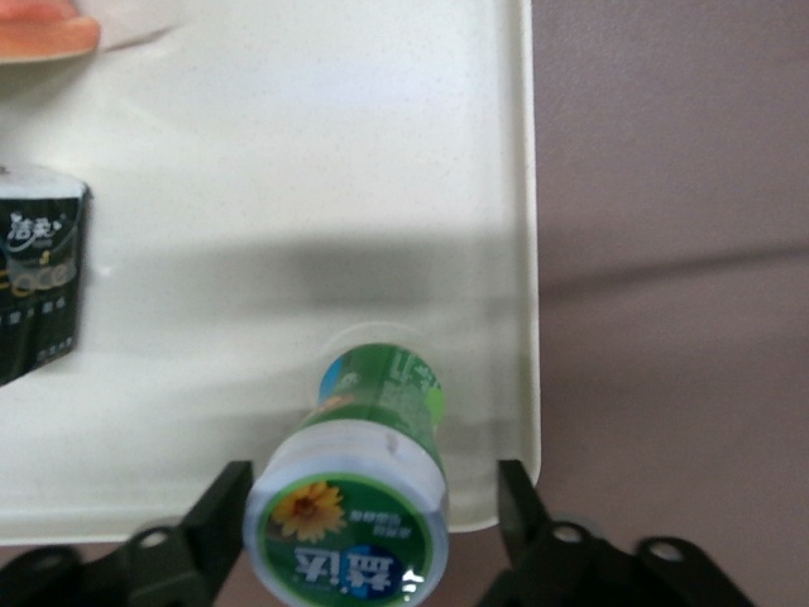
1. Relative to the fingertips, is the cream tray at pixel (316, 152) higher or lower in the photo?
In the photo, the cream tray at pixel (316, 152) appears higher than the fingertips.
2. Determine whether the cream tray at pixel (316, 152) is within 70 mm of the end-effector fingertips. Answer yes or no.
No.
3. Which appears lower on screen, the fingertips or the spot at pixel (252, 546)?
In the image, the spot at pixel (252, 546) appears lower than the fingertips.
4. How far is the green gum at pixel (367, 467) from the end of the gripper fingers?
Straight-line range from the fingertips to the green gum at pixel (367, 467): 40 mm.
